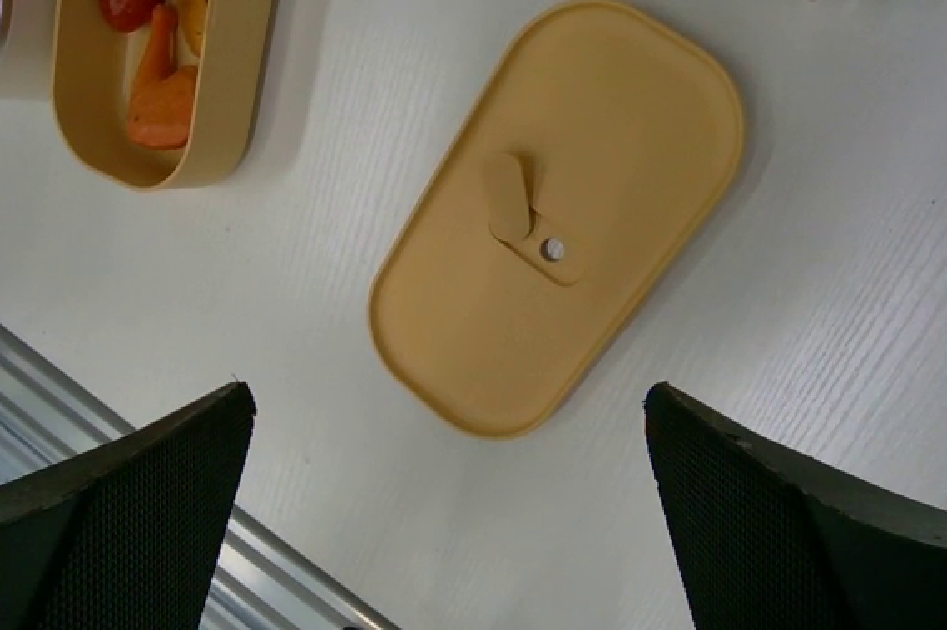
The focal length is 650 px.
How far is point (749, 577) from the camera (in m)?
0.098
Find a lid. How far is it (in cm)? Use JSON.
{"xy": [596, 152], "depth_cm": 25.5}
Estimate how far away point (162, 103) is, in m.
0.322
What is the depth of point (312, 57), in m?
0.309
